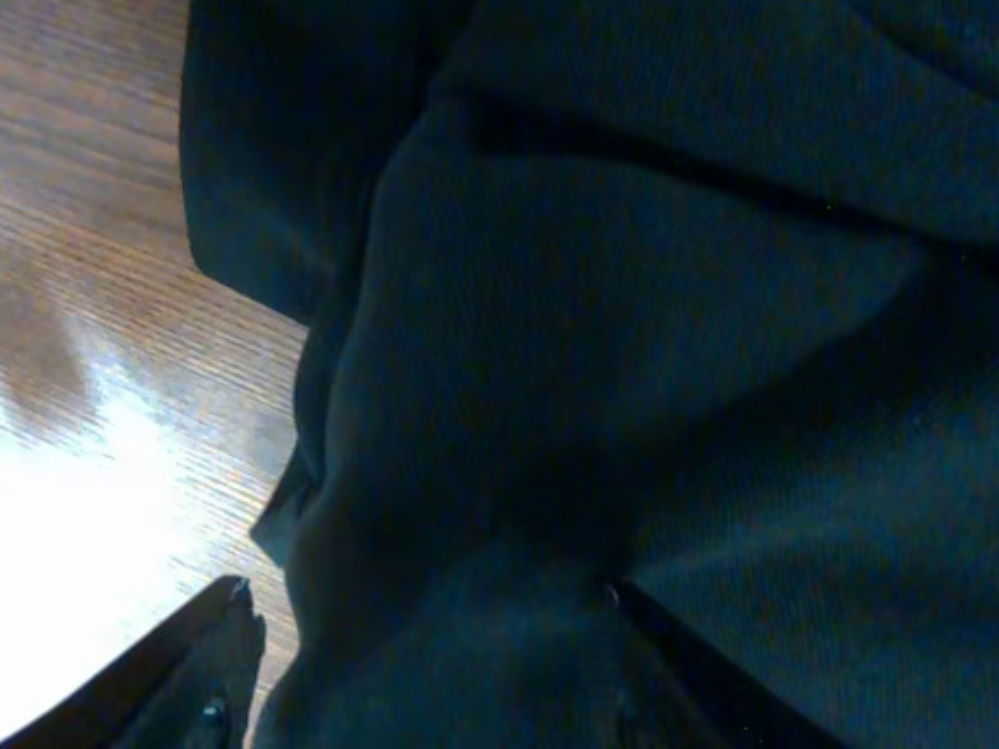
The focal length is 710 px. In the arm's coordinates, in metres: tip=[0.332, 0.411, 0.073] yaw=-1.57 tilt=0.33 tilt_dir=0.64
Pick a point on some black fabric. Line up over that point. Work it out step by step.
Black fabric: pixel (676, 220)
Where the gripper would land: (487, 445)
Error right in the image ≈ 0.037 m
Error up in the image ≈ 0.053 m
Image right, in the arm's axes = (cos(yaw), sin(yaw)) = (cos(-1.57), sin(-1.57)) = (0.001, -1.000)
Image up, in the arm's axes = (-sin(yaw), cos(yaw)) = (1.000, 0.001)
Move = error right × image right + error up × image up = 0.037 × (0.001, -1.000) + 0.053 × (1.000, 0.001) = (0.053, -0.037) m
Goal = tip + move = (0.332, 0.411) + (0.053, -0.037) = (0.385, 0.374) m
Length of the move = √(0.053² + (-0.037)²) = 0.065 m
Lined up already (within 0.02 m)? 0.065 ≥ 0.02, so no
